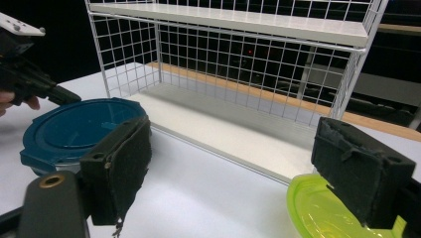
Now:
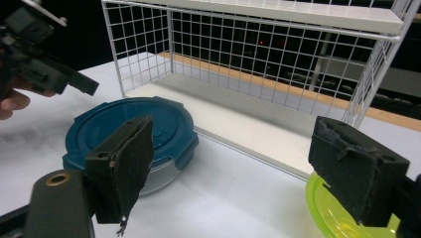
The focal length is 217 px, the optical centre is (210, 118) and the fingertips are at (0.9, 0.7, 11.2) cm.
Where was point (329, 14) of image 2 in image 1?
[305, 28]
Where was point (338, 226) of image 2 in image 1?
[317, 229]
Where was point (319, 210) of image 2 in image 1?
[299, 214]
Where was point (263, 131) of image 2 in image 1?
[248, 138]
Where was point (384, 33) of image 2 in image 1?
[355, 45]
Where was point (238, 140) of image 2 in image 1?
[223, 147]
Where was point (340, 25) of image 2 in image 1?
[316, 38]
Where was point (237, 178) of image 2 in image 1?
[220, 184]
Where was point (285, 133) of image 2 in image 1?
[270, 140]
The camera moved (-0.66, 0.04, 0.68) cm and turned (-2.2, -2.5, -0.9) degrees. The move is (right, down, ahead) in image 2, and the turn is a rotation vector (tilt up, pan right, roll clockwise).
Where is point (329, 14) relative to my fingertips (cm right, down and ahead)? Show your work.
In image 1: (305, 28)
Lens distortion: small
With the camera's turn undone = (305, 28) rotated by (2.2, 2.5, 0.9) degrees = (320, 18)
Shift in x = 320 - 329 = -9 px, too small to triangulate
Depth by eye ~ 20.3 cm
Right of the camera ~ 11.3 cm
Down from the camera ~ -9.9 cm
Offset = (right, down, depth) - fingertips = (11.3, -9.9, 20.3) - (0.9, 0.7, 11.2) = (10.4, -10.6, 9.1) cm
Between the fingers? no
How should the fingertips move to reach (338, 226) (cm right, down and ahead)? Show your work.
In image 1: (317, 229)
Lens distortion: small
With the camera's turn undone = (317, 229) rotated by (2.2, 2.5, 0.9) degrees = (325, 223)
Shift in x = 325 - 338 = -13 px
Pixels from centre = 325 - 210 = 115 px
Depth = (focal length * move right - pixels from centre * move ahead) / shift = (217 * (-0.66) - 115 * 0.68) / (-13) = (-143.22 - 78.2) / (-13) = -221.42 / (-13) = 17.0 cm
Right of the camera ~ 10.2 cm
Down from the camera ~ 8.6 cm
Offset = (right, down, depth) - fingertips = (10.2, 8.6, 17.0) - (0.9, 0.7, 11.2) = (9.3, 7.9, 5.8) cm
Between the fingers? no
